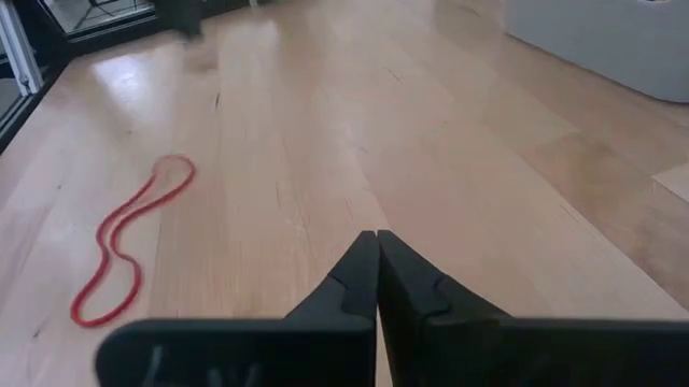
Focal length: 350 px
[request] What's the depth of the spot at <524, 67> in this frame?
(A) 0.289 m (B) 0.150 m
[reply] A
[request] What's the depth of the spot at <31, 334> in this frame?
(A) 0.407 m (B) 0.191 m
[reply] B
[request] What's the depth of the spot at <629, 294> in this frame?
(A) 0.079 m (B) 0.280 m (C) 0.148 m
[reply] C
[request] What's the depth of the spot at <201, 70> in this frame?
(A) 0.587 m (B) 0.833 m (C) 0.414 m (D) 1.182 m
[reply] C
